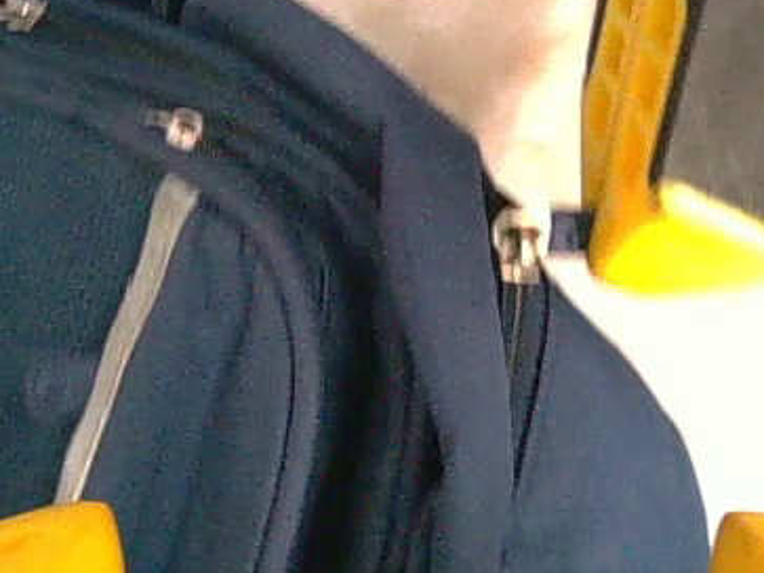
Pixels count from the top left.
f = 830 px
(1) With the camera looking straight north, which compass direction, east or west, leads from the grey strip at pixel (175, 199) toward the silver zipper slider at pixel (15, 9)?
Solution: West.
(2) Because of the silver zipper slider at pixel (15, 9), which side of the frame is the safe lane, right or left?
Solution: Right.
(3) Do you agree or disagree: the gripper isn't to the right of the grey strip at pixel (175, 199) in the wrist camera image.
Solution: Disagree.
